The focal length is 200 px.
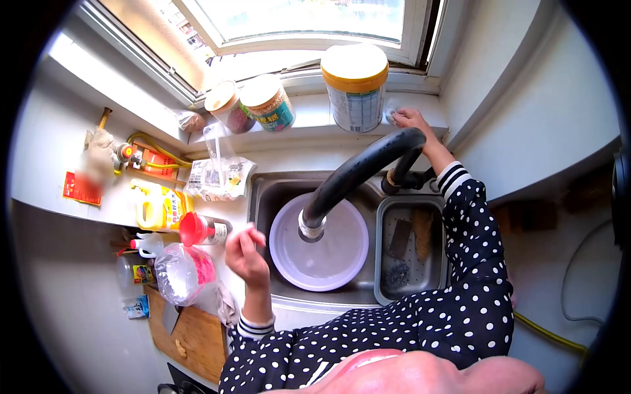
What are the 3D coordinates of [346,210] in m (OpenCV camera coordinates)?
(0.090, 0.032, 0.685)

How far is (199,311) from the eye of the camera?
525mm

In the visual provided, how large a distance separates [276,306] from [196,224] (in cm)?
33.1

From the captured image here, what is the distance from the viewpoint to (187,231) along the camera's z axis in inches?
16.96

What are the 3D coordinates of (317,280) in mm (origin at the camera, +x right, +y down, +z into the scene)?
(-7, 276, 664)

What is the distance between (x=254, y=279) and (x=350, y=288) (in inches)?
19.76

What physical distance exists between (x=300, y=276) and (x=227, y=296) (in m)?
0.262

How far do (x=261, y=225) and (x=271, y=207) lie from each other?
70mm

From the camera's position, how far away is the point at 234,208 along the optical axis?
23.94 inches

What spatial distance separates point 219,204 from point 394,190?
22.00 inches

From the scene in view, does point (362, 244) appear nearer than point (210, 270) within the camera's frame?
No

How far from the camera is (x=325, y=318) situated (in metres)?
0.492

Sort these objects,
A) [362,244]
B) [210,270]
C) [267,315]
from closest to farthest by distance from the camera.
[267,315] < [210,270] < [362,244]

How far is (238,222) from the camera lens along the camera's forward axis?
23.05 inches

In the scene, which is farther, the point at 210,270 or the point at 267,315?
the point at 210,270

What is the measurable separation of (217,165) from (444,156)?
1.914 feet

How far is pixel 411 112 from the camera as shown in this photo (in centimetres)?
41.0

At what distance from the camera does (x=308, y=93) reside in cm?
52.1

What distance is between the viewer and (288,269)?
67.5 centimetres

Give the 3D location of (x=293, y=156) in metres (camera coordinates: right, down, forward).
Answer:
(-0.083, -0.143, 0.629)

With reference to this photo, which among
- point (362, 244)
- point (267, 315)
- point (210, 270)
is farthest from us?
point (362, 244)

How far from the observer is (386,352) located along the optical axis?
0.085 metres
